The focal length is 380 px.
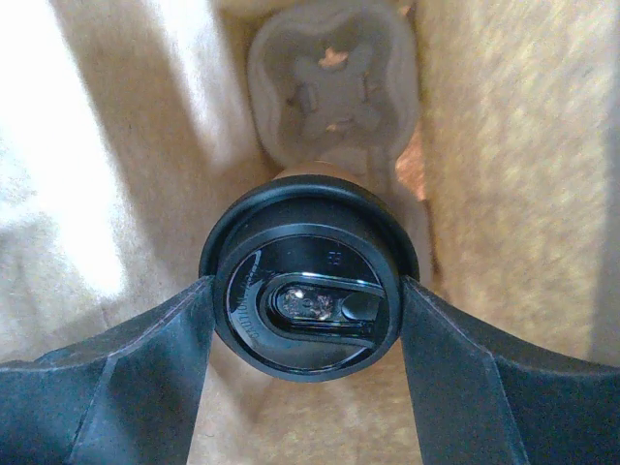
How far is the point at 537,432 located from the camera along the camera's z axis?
3.0cm

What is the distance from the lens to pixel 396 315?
0.427 feet

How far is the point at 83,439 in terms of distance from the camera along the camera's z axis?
2.9cm

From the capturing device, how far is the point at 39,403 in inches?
1.23

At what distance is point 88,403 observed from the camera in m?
0.031

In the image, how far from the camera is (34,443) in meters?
0.030

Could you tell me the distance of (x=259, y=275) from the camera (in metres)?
0.131

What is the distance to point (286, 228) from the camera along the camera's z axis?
127 mm

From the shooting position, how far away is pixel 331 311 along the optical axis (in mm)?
133
